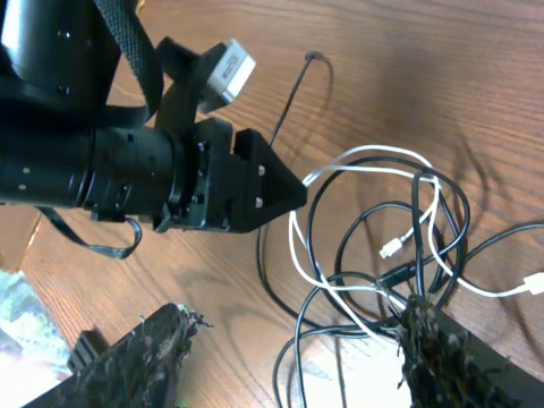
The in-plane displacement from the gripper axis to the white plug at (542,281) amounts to 20.4 centimetres right and 10.6 centimetres down.
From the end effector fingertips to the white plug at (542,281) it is 28.4 centimetres.
